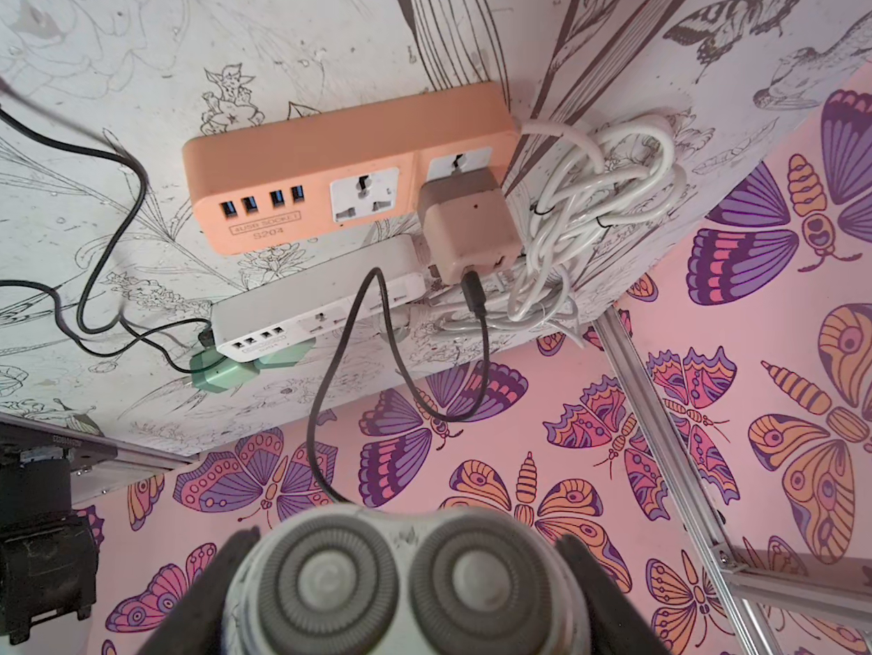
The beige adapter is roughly 2 inches across.
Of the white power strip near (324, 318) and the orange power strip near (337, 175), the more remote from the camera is the white power strip.
